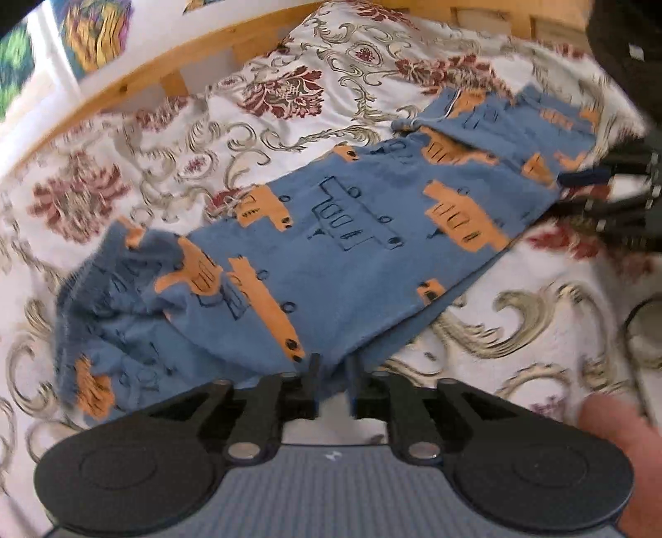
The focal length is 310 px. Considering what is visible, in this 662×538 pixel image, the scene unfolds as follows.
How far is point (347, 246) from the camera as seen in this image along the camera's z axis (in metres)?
0.221

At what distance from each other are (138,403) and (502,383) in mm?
231

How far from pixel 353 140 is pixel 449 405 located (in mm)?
329

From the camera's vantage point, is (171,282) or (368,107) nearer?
(171,282)

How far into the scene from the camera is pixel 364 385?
9.7 cm

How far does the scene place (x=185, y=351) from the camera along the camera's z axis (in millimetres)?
193

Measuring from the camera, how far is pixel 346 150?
11.03 inches

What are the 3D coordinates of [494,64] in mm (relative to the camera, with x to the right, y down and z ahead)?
(245, -342, 334)

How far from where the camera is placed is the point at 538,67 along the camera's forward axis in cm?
29.1

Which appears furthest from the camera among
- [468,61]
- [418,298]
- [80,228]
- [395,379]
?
[468,61]

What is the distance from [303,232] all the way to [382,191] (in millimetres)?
75

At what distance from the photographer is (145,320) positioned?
20.7cm

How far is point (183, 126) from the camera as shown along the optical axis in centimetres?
43.0

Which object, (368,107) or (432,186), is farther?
(368,107)

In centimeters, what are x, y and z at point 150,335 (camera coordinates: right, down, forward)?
(-14.0, 3.7, 20.1)

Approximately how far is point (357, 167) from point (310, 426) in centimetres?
21.6

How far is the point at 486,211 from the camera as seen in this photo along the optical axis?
0.705 feet

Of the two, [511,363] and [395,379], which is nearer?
[395,379]

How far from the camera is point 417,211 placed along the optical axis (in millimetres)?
227

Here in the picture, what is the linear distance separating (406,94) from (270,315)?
39.2 cm

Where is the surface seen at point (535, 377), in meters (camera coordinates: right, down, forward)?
(0.115, 0.052, 0.143)

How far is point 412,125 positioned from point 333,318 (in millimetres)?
239

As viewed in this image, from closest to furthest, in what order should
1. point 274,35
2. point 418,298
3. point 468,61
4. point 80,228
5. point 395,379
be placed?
point 395,379 < point 418,298 < point 80,228 < point 468,61 < point 274,35
